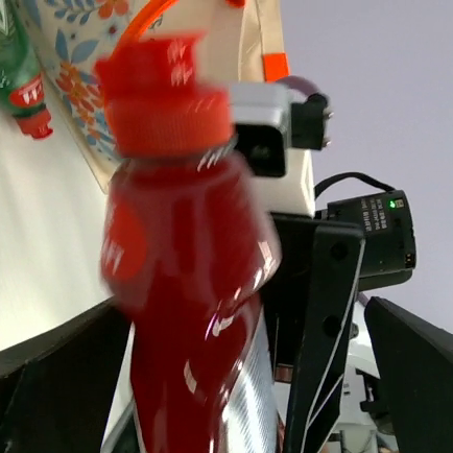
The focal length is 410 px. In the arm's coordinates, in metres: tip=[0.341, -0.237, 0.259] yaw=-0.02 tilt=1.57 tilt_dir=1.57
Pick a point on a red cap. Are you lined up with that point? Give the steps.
Red cap: pixel (32, 125)
Where the gripper would land if lowered vertically: left of the picture
Error right in the picture ≈ 0.039 m
Error up in the picture ≈ 0.249 m
Picture right, in the arm's axes = (cos(yaw), sin(yaw)) = (cos(-0.02), sin(-0.02)) = (1.000, -0.020)
Picture up, in the arm's axes = (-sin(yaw), cos(yaw)) = (0.020, 1.000)
Move = error right × picture right + error up × picture up = 0.039 × (1.000, -0.020) + 0.249 × (0.020, 1.000) = (0.044, 0.248) m
Target = tip + move = (0.341, -0.237) + (0.044, 0.248) = (0.385, 0.011) m
Length of the move = √(0.044² + 0.248²) = 0.252 m
Lined up (within 0.02 m)? 0.252 ≥ 0.02, so no
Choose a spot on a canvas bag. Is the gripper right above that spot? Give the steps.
Canvas bag: pixel (72, 31)
Where the gripper would land if lowered vertically: left of the picture
Error right in the picture ≈ -0.012 m (as if seen from straight overhead; perspective puts the point's pixel right of the landing spot)
Error up in the picture ≈ 0.311 m
Picture right, in the arm's axes = (cos(yaw), sin(yaw)) = (cos(-0.02), sin(-0.02)) = (1.000, -0.020)
Picture up, in the arm's axes = (-sin(yaw), cos(yaw)) = (0.020, 1.000)
Move = error right × picture right + error up × picture up = -0.012 × (1.000, -0.020) + 0.311 × (0.020, 1.000) = (-0.006, 0.311) m
Target = tip + move = (0.341, -0.237) + (-0.006, 0.311) = (0.335, 0.074) m
Length of the move = √((-0.006)² + 0.311²) = 0.311 m
Lined up (within 0.02 m)? 0.311 ≥ 0.02, so no
